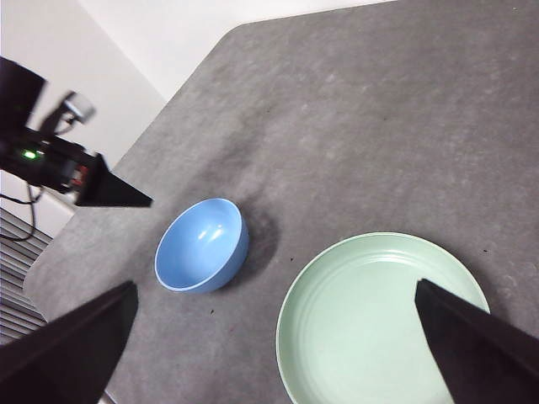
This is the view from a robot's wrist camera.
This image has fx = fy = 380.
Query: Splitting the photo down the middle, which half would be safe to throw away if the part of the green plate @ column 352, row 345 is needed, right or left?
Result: left
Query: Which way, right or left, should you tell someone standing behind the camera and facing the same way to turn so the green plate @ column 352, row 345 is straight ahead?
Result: right
